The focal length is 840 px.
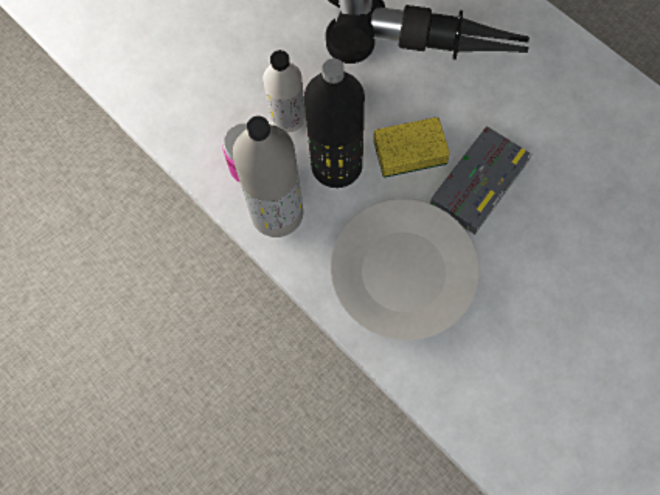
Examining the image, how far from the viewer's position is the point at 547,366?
4.288ft

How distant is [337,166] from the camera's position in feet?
4.374

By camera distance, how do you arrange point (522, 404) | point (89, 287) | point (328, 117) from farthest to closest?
point (89, 287), point (522, 404), point (328, 117)

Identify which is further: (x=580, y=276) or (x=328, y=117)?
(x=580, y=276)

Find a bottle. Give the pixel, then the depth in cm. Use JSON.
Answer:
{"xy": [336, 124], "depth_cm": 119.9}

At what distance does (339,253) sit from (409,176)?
188mm

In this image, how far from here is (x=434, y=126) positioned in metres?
1.403

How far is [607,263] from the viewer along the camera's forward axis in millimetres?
1360

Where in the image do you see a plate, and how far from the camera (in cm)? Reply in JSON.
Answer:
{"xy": [404, 269], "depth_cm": 136.0}

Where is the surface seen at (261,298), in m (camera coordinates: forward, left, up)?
(2.007, 0.162, -0.121)

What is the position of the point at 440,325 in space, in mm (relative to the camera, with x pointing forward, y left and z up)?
(1311, -170, -119)

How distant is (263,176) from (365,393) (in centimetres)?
89.3

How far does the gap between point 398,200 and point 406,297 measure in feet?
0.519

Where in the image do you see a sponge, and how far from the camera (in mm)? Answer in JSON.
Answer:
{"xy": [410, 146], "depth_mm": 1391}

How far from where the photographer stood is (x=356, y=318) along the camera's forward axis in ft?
4.310

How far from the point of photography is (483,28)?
1.337 metres

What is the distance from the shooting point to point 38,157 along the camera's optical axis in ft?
7.037

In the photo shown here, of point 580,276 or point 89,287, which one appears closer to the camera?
point 580,276

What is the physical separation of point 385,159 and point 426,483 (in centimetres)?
81.9

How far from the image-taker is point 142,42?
1.519 meters
